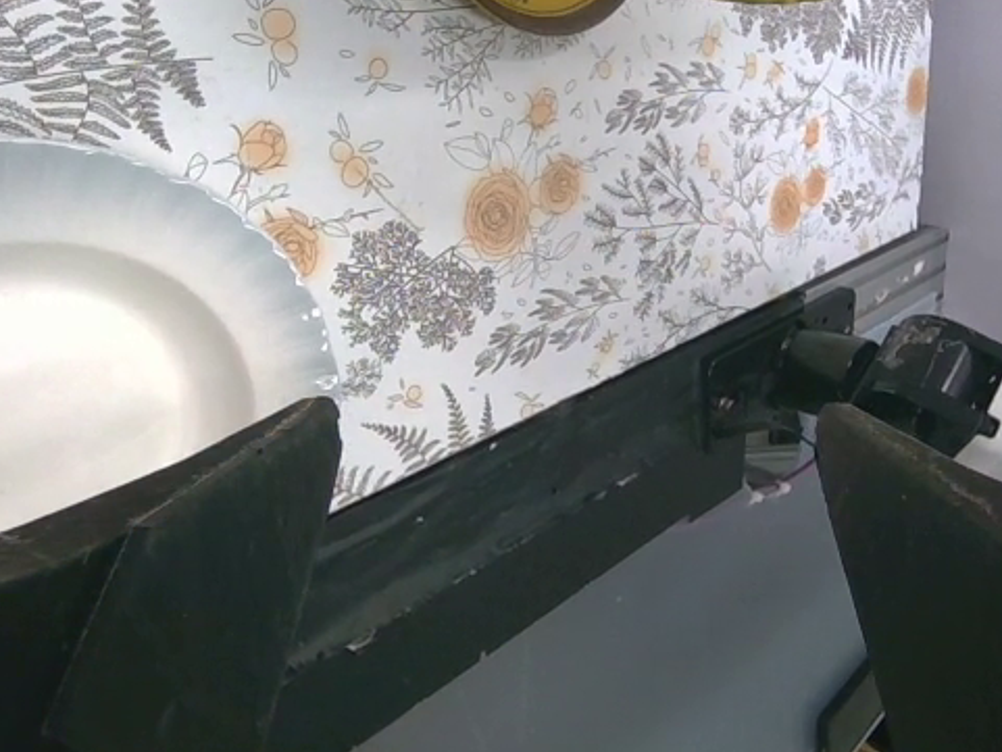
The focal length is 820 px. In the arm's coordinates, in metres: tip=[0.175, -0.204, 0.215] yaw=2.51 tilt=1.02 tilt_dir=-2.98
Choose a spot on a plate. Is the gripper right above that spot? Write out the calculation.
Plate: pixel (121, 321)
Where the gripper would land: (185, 293)
Gap right in the image ≈ -0.012 m
Gap up in the image ≈ -0.010 m
Image right, in the arm's axes = (cos(yaw), sin(yaw)) = (cos(2.51), sin(2.51)) = (-0.807, 0.590)
Image up, in the arm's axes = (-sin(yaw), cos(yaw)) = (-0.590, -0.807)
Move = gap right × image right + gap up × image up = -0.012 × (-0.807, 0.590) + (-0.010) × (-0.590, -0.807) = (0.016, 0.001) m
New position = tip + move = (0.175, -0.204) + (0.016, 0.001) = (0.191, -0.203) m
Distance to move = √(0.016² + 0.001²) = 0.016 m
Lined up (within 0.02 m)? 0.016 < 0.02, so yes
